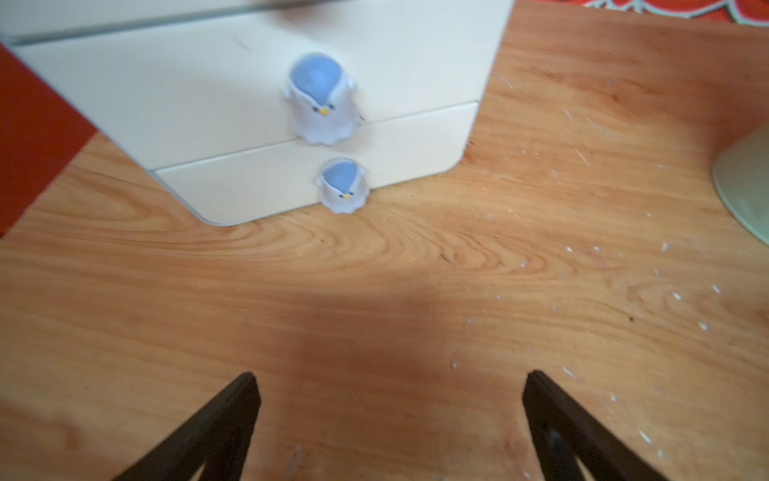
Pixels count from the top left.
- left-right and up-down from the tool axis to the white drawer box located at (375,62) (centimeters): left: 0.6, up: 9.6
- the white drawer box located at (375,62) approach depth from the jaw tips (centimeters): 6.8
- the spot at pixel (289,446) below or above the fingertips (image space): below
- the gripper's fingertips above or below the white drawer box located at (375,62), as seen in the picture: below
